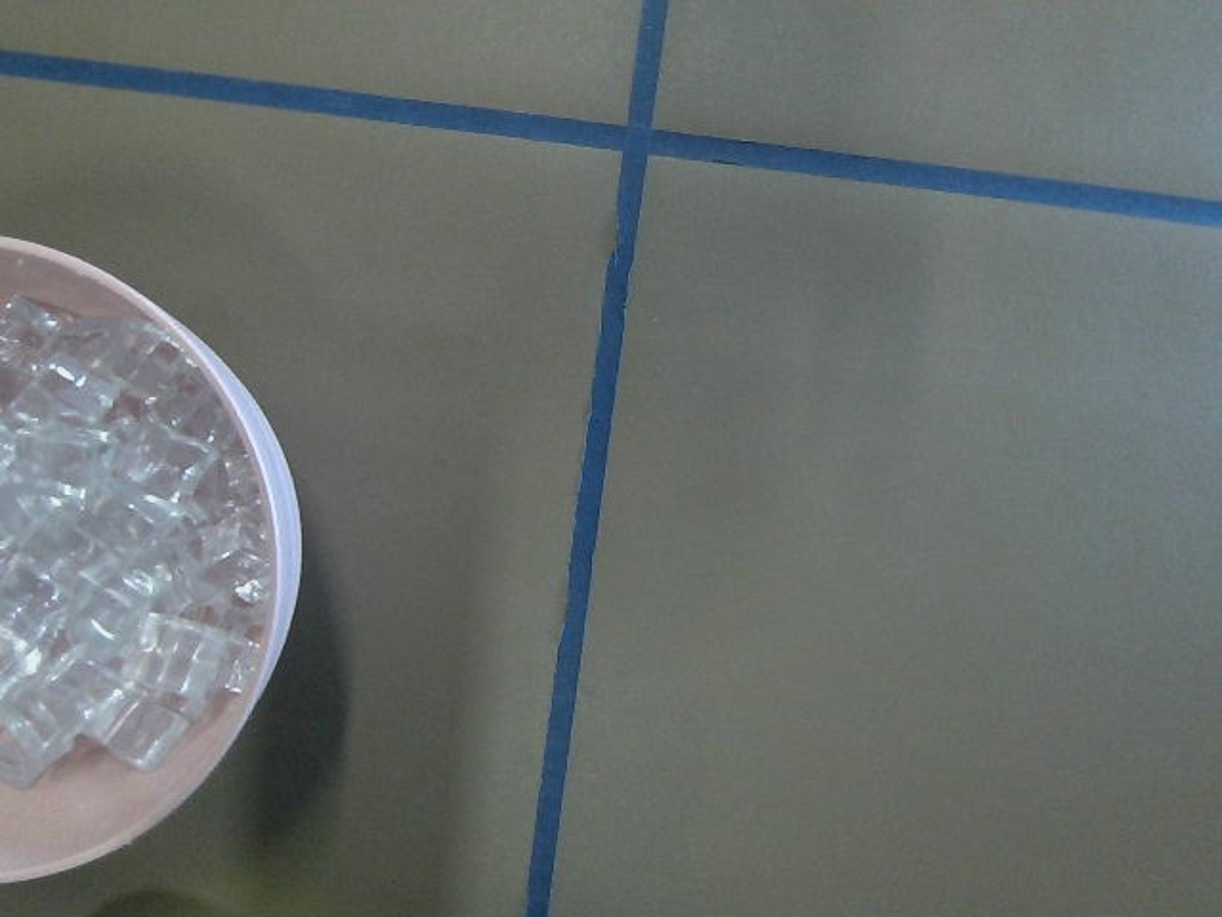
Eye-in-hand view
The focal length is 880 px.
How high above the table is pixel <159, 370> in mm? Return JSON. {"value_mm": 55}
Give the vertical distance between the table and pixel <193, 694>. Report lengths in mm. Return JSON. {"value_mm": 55}
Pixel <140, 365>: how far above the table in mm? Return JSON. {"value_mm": 55}
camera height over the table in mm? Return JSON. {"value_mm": 361}
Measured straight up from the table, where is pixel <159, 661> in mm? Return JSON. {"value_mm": 56}
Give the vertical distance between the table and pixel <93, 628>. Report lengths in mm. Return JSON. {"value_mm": 59}
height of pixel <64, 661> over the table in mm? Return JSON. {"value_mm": 59}
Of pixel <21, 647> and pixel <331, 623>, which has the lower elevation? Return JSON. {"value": "pixel <331, 623>"}
